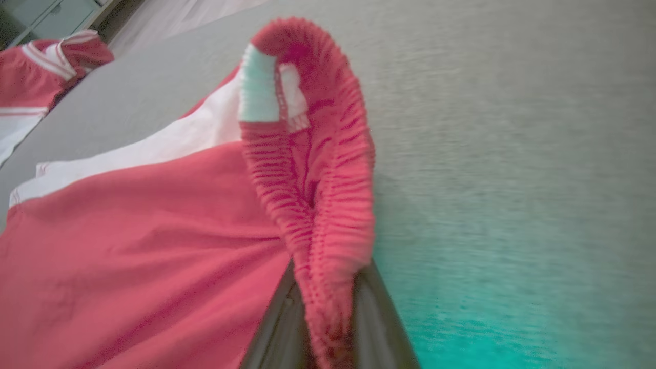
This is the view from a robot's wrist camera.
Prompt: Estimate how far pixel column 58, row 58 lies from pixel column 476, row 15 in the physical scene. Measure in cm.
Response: 53.1

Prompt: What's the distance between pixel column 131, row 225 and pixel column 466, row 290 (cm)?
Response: 15.6

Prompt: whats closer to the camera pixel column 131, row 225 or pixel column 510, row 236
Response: pixel column 510, row 236

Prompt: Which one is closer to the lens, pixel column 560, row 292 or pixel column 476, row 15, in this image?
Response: pixel column 560, row 292

